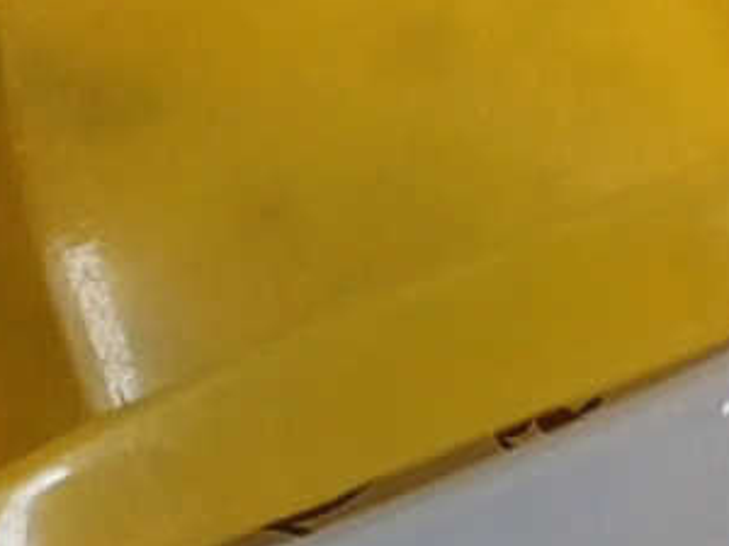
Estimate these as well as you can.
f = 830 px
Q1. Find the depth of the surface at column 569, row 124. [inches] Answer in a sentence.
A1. From the viewpoint of this photo, the surface at column 569, row 124 is 4.7 in away.

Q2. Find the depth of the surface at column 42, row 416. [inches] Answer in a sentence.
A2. From the viewpoint of this photo, the surface at column 42, row 416 is 5.2 in away.

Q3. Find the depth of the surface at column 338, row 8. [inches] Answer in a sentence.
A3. From the viewpoint of this photo, the surface at column 338, row 8 is 5.2 in away.

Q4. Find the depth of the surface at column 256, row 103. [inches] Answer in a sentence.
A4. From the viewpoint of this photo, the surface at column 256, row 103 is 5.2 in away.

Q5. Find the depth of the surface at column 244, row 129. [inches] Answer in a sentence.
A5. From the viewpoint of this photo, the surface at column 244, row 129 is 5.2 in away.

